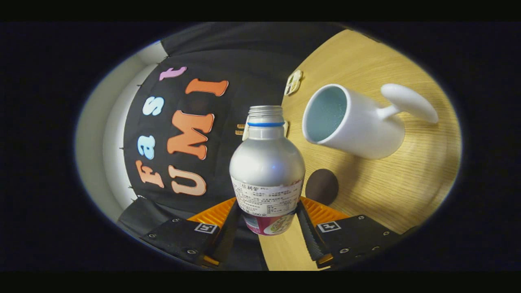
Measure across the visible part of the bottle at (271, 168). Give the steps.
Actual size: about 6.1 cm
Edge pixels: (230, 179), (303, 160)
Size in pixels = sqrt((303 - 230)^2 + (179 - 160)^2) = 75 px
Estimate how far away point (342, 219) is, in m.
0.072
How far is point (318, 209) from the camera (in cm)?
10.4
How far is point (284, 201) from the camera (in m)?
0.102
